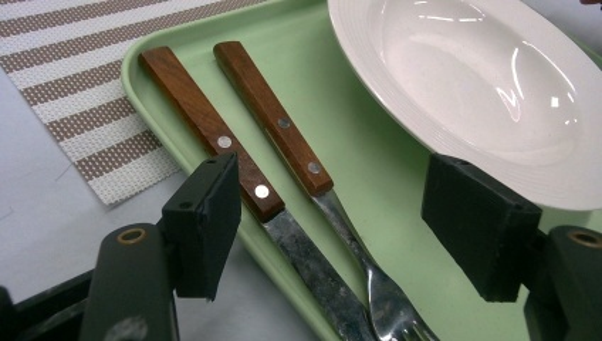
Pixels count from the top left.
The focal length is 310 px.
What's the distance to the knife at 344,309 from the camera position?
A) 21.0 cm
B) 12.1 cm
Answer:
B
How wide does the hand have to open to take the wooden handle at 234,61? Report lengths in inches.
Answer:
0.6 in
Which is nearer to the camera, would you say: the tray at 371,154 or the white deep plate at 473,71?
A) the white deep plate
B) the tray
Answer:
B
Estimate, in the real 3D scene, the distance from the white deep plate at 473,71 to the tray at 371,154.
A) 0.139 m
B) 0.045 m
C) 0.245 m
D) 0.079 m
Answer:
A
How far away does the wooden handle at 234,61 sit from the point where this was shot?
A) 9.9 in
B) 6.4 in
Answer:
B
